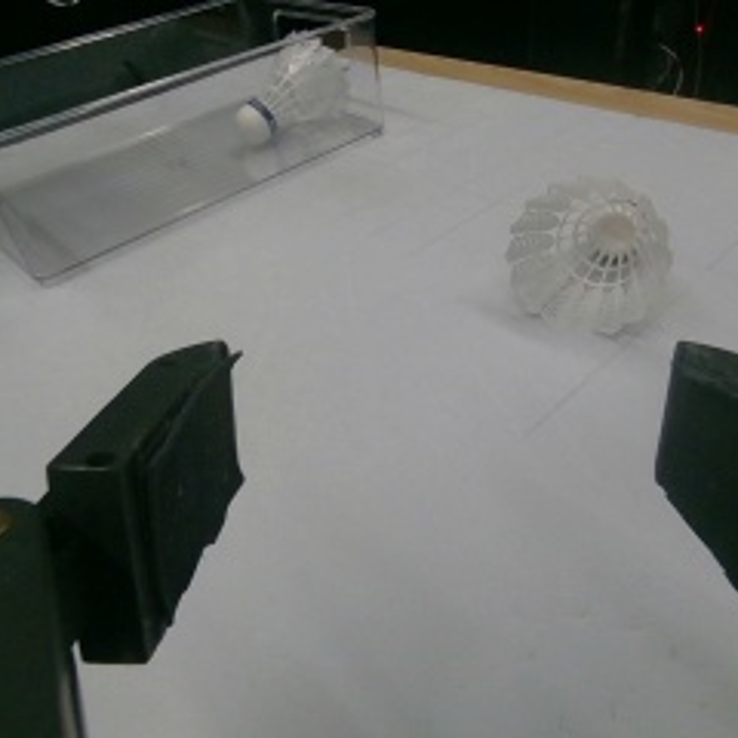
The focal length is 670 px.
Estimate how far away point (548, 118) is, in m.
0.453
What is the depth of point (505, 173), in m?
0.392
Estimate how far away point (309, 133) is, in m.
0.422
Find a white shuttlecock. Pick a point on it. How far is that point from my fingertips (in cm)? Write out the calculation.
Where the fingertips would meet: at (443, 391), depth ≈ 11.0 cm
White shuttlecock: at (588, 253), depth ≈ 26.0 cm
Ahead = object depth - fingertip depth = 26.0 - 11.0 = 15.0 cm
Right of the fingertips ≈ 6.9 cm
Down from the fingertips ≈ -4.9 cm
Distance = √(ahead² + right² + down²) = √(15.0² + 6.9² + (-4.9)²) = 17.2 cm
